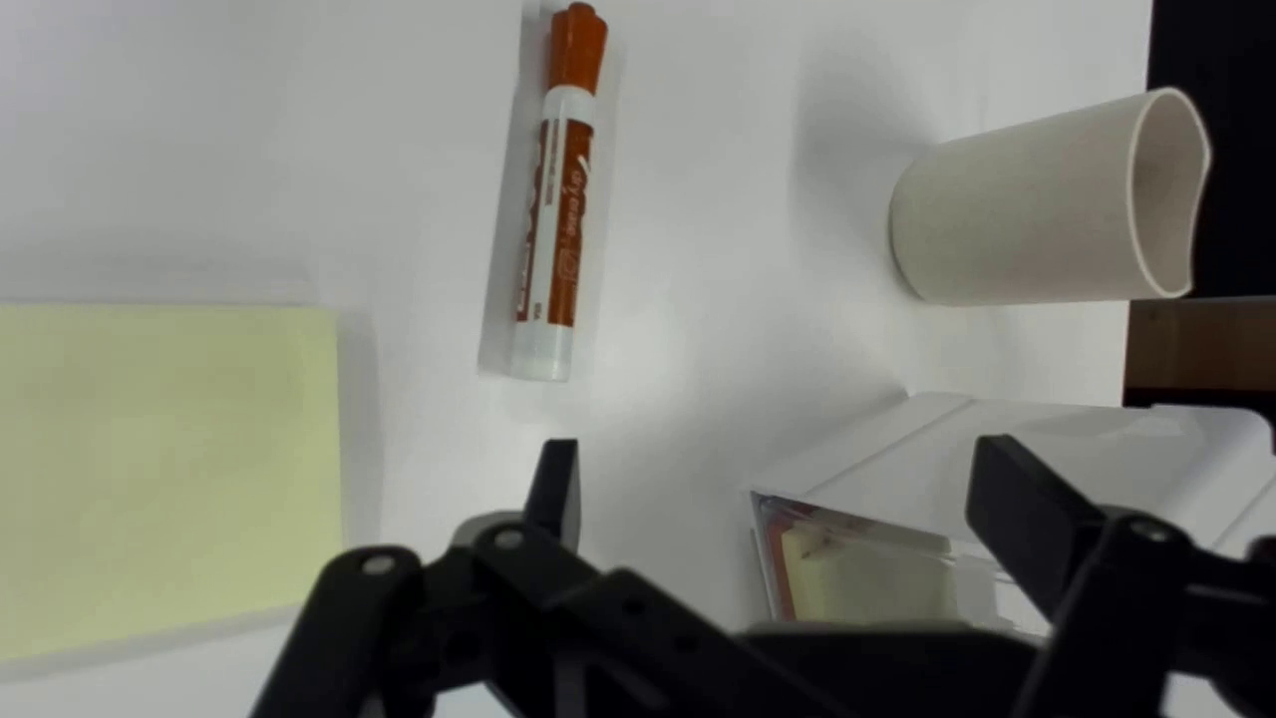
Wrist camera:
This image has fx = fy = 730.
(1) Swinging the camera to the left, is the cup lost from view earlier or later than the middle of the current shot?
A. earlier
B. later
Solution: A
(2) Which direction of camera yaw, left or right, would take the cup farther from the middle of the image?
A. left
B. right
Solution: A
